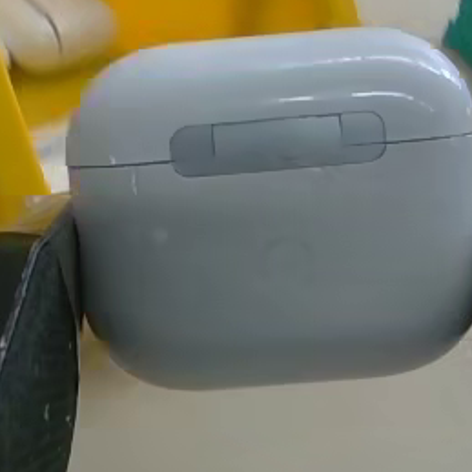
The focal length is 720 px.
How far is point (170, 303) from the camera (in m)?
0.088
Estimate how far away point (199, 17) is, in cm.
25.3
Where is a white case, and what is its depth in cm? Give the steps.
Pixel: (279, 203)
Edge pixels: (263, 36), (293, 379)
Size in pixels = √((293 - 263)² + (379 - 36)²) = 344 px
Physical size ≈ 4.3 cm
Distance from the camera = focal length × physical size / size in pixels = 720 × 4.3 / 344 = 9.0 cm
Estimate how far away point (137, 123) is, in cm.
8.5
